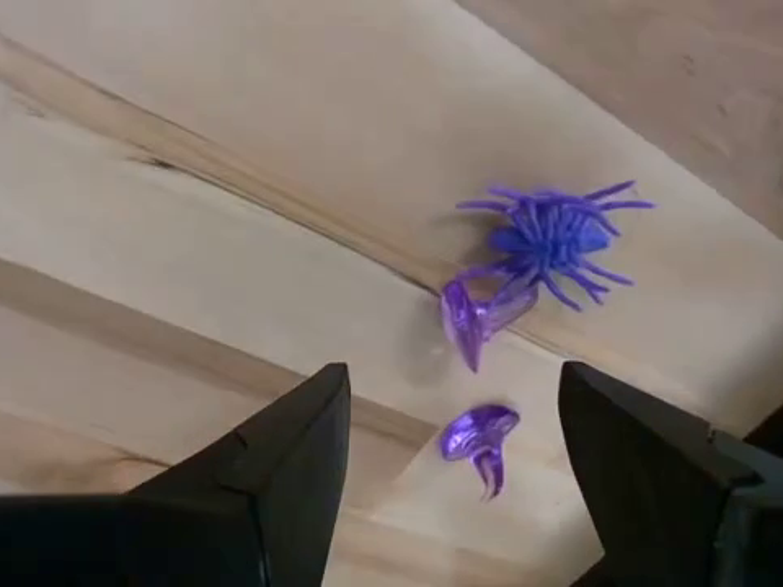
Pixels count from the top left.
What left-right and up-down translation of the end effector aligns it with the purple plastic spider, leaving depth alone (millimetres)?
19mm to the right; 27mm up
